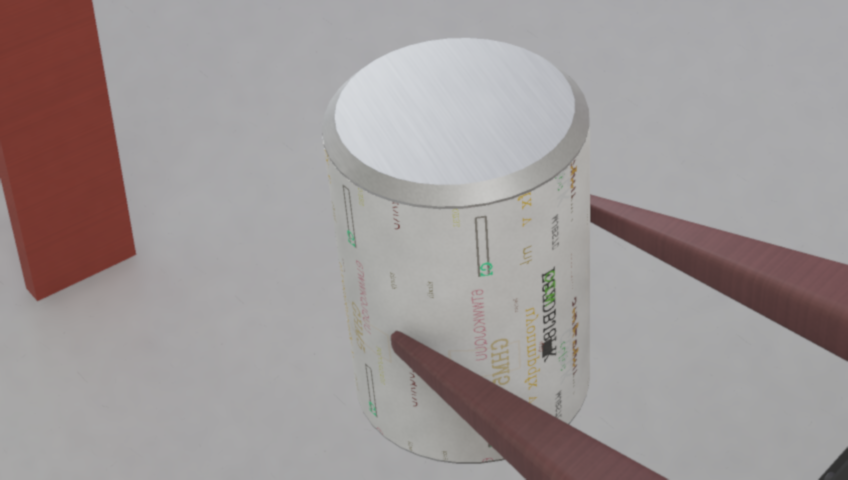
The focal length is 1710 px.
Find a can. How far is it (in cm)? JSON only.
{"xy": [462, 232], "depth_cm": 45.0}
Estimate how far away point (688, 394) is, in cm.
220.2
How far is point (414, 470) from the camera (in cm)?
211.3
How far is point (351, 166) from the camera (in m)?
0.456
